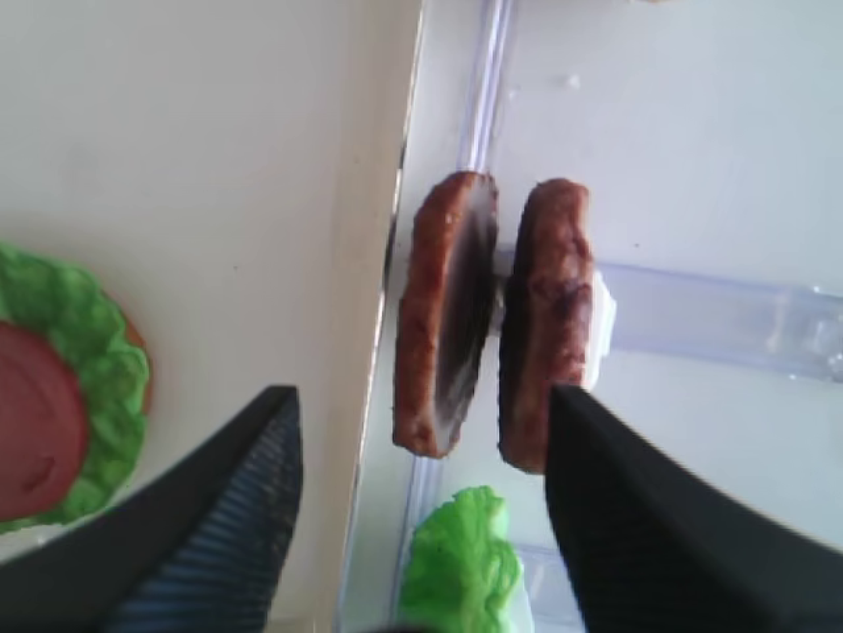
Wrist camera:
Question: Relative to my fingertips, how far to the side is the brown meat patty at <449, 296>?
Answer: 7 mm to the right

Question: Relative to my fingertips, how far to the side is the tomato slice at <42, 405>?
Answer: 141 mm to the left

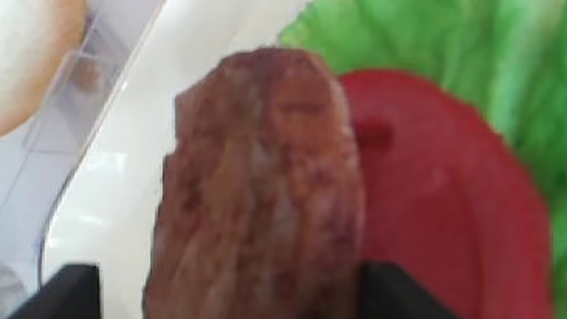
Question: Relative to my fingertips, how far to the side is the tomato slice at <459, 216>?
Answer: 43 mm to the right

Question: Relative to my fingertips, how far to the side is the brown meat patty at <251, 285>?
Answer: 4 mm to the right

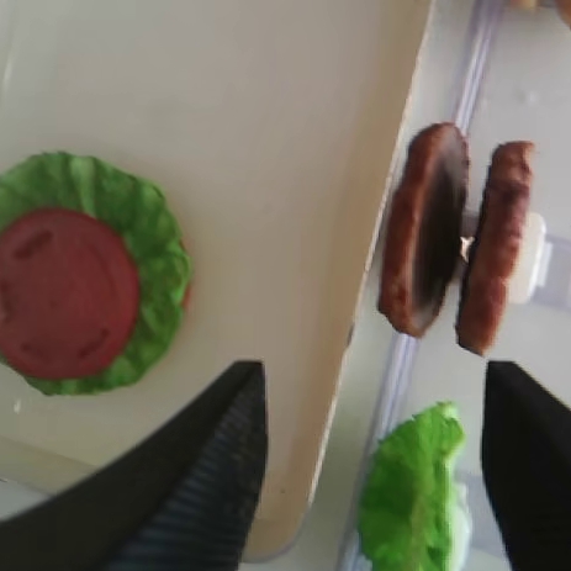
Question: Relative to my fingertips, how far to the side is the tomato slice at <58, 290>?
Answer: 154 mm to the left

